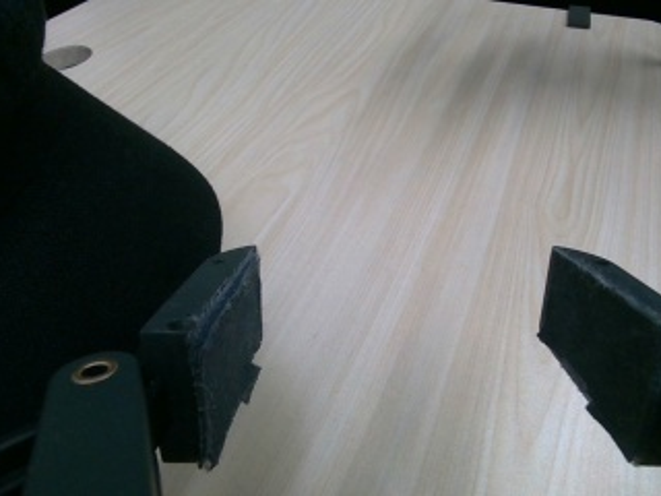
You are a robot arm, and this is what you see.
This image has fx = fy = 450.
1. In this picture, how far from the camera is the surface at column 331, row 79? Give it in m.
0.377 metres
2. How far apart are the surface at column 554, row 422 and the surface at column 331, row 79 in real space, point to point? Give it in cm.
30.5 centimetres
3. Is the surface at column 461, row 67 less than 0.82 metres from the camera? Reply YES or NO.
YES
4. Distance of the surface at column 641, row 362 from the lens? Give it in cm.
7.0 centimetres
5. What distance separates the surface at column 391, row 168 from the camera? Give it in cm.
29.5 centimetres
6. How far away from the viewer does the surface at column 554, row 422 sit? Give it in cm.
18.1 centimetres
